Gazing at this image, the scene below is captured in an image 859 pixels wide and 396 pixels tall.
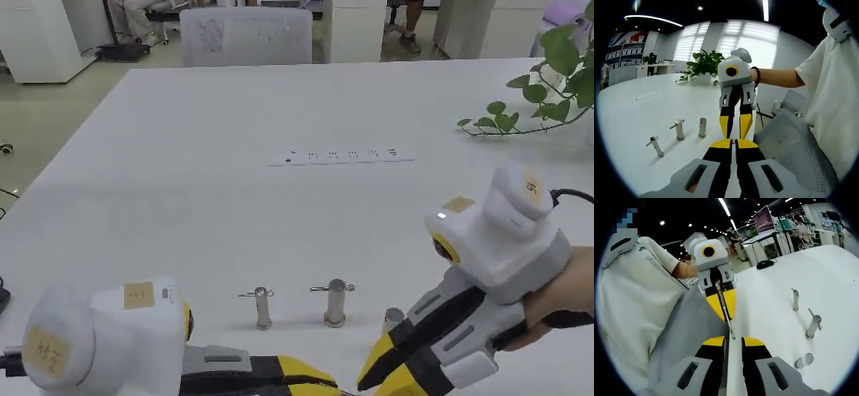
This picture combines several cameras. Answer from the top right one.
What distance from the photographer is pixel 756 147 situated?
8.0cm

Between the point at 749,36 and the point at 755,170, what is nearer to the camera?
the point at 755,170

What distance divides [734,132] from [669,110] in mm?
290

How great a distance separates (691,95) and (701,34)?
330.5 cm

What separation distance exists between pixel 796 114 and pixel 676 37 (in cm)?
546.3

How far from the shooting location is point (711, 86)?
84.7 cm

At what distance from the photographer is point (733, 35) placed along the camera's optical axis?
2.18 metres

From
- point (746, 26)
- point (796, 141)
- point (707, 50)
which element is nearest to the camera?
point (796, 141)

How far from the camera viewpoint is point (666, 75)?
33.44 inches

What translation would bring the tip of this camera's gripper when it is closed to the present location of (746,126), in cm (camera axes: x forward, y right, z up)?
(3.3, 2.0, 1.2)

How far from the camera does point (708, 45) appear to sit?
246.5 cm

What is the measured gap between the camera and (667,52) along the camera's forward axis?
3.14 meters

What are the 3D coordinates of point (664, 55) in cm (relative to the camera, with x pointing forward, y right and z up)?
(324.5, -377.3, 246.2)

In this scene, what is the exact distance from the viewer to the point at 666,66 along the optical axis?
2310mm

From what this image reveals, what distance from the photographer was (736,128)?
13.31 inches

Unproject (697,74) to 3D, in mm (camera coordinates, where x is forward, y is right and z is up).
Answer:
(746, -328, 238)

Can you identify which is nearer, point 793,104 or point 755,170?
point 755,170

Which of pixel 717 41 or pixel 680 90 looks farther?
pixel 717 41

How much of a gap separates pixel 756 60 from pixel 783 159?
7.970 ft

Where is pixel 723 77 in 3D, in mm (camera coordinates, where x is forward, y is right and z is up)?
(189, -20, 51)

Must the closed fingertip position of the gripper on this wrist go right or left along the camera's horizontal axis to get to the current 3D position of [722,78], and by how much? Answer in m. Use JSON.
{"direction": "left", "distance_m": 0.026}

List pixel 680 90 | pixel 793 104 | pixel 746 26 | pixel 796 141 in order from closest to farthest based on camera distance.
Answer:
pixel 796 141 < pixel 680 90 < pixel 793 104 < pixel 746 26

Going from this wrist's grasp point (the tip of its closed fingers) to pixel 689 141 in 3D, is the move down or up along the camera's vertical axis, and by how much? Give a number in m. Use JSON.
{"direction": "down", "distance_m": 0.060}

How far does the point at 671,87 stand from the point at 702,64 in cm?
35.7

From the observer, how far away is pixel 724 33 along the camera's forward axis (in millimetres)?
2227

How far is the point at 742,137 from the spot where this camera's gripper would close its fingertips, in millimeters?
30

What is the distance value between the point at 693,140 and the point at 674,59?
4.46m
